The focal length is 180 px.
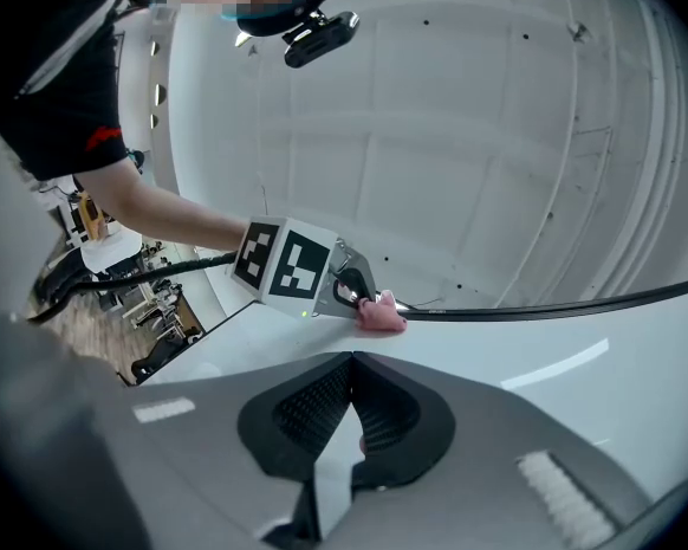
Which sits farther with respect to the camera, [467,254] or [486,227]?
[467,254]

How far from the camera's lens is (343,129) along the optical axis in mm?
1954

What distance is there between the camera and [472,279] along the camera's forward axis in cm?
190.1

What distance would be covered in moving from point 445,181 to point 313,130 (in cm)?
197.2

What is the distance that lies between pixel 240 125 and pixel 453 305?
4.830m

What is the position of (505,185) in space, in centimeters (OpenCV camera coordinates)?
(162.9, -90.1, 130.2)

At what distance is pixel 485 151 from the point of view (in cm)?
126.8

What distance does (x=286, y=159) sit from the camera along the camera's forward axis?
2.676 metres

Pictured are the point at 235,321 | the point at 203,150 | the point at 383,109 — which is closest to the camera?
the point at 235,321

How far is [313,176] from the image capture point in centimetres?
256.0

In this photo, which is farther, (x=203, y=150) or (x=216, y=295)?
(x=216, y=295)

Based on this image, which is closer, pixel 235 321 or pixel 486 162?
pixel 235 321

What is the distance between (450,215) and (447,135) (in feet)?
2.891

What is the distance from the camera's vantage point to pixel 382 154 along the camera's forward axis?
188.1 cm

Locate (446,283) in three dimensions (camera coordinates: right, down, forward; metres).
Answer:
(1.338, 0.117, 2.148)

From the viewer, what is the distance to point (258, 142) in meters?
2.808

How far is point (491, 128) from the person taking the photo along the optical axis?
1.110 metres

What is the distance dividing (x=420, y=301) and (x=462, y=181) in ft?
5.544

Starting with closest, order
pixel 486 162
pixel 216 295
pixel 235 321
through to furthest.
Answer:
pixel 235 321 < pixel 486 162 < pixel 216 295

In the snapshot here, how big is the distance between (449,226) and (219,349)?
2.247 m

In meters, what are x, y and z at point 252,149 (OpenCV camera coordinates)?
(-1.840, -2.460, 2.893)

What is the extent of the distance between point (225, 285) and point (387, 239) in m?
3.730

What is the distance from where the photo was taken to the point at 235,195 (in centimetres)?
332.6
